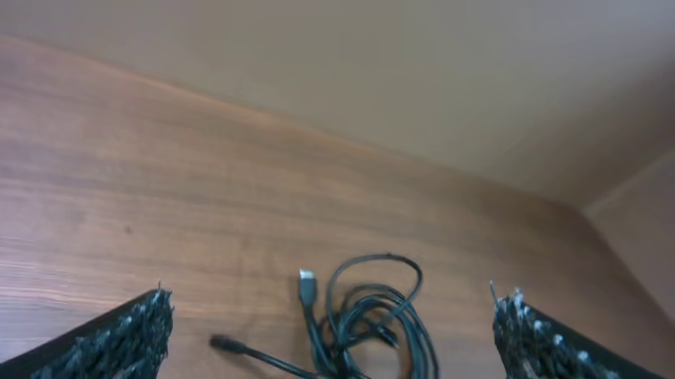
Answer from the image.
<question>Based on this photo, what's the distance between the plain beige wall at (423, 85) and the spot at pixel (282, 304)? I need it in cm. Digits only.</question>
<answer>45.0</answer>
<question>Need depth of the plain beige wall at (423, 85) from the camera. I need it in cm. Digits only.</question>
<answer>61.4</answer>
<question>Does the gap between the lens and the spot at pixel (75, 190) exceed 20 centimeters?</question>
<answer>Yes.</answer>
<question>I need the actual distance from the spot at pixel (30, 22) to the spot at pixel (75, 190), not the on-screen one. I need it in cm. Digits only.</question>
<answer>29.1</answer>
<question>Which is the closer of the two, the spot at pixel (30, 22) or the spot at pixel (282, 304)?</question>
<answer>spot at pixel (282, 304)</answer>
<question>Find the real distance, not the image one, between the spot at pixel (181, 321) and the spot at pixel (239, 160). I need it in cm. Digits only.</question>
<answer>24.4</answer>
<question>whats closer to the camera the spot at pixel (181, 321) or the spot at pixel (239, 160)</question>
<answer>spot at pixel (181, 321)</answer>
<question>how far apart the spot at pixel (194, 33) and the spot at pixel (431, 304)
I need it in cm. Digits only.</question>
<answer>51.7</answer>
